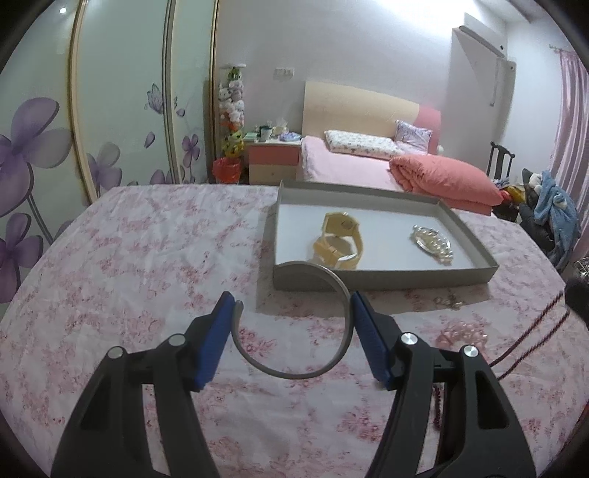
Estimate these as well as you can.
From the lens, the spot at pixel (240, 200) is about 37.6 cm away.
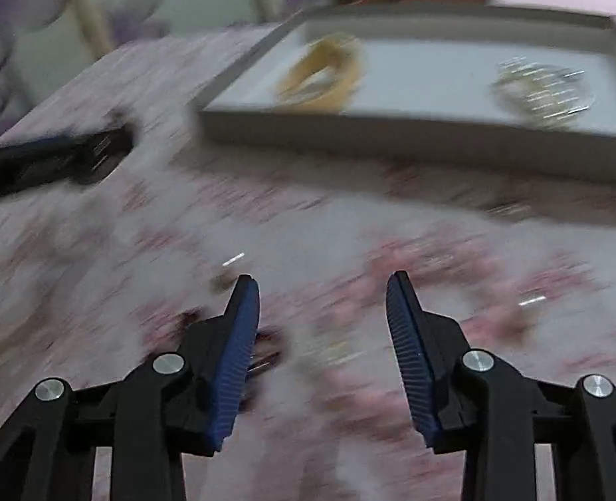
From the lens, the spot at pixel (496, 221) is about 18.4 cm away.
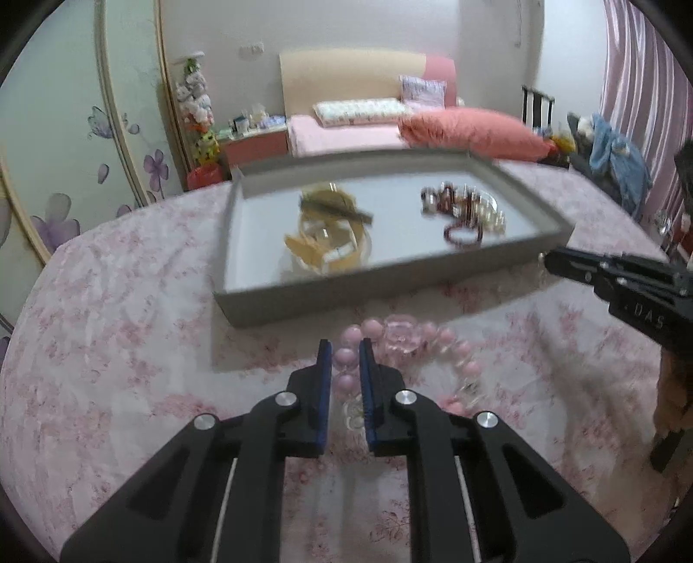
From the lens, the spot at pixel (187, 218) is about 26.6 cm away.
